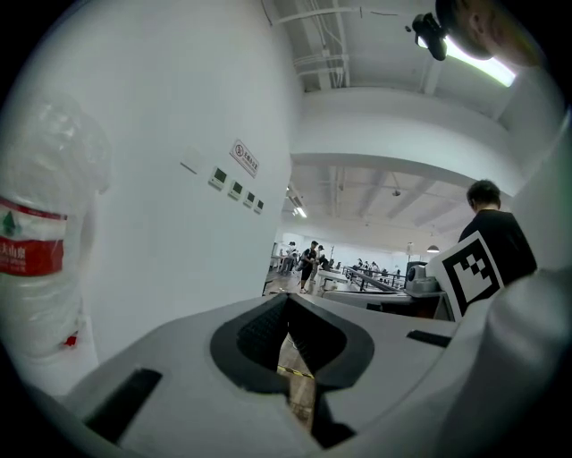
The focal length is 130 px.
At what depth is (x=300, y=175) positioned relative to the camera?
3.686 metres

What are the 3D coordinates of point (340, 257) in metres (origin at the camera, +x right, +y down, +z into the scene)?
(1.903, 0.992, 4.439)

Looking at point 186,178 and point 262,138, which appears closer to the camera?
point 186,178

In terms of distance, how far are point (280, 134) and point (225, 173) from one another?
0.750 m

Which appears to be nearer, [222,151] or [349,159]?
[222,151]

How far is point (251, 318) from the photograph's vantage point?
69 mm

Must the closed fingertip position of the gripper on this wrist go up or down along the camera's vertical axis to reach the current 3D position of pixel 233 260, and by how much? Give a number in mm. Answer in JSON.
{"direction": "down", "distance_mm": 147}

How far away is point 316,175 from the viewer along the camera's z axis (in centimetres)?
352.7

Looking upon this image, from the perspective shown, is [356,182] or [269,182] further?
[356,182]

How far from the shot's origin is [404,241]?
3.787 meters

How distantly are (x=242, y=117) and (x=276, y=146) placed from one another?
44.9 centimetres

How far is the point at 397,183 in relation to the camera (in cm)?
256.1

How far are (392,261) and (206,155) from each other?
18.049 ft

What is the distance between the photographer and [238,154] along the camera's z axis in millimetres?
679

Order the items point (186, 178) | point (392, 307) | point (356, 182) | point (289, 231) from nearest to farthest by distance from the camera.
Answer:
point (392, 307) → point (186, 178) → point (356, 182) → point (289, 231)

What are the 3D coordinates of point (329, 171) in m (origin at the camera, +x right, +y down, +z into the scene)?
(1.143, -1.489, 3.251)

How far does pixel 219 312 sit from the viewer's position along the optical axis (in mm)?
73

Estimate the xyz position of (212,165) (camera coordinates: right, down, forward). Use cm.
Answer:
(-33.8, -29.6, 54.8)

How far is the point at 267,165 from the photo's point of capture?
0.976 meters

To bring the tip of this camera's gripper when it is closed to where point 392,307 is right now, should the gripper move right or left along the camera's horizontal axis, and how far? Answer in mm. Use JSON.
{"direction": "right", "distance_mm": 93}

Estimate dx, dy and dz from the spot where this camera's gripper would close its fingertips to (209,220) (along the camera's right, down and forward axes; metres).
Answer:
(-0.370, -0.092, 0.486)

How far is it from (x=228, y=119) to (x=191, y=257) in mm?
700

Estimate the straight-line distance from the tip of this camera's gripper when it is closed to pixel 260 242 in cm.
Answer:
98.4

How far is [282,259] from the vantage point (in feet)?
14.479

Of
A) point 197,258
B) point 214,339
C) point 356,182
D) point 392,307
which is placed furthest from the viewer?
point 356,182

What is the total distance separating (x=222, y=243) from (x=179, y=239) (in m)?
0.248

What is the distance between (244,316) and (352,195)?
4.314 meters
